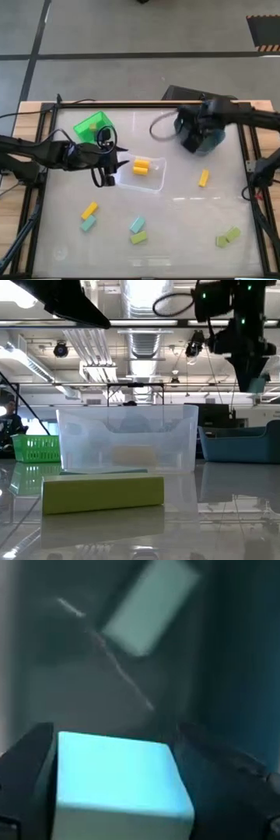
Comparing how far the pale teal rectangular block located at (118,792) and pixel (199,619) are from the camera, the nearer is the pale teal rectangular block located at (118,792).
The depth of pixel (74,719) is 25.5 cm.
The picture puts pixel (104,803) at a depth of 8.3 cm.
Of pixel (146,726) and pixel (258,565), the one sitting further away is pixel (146,726).
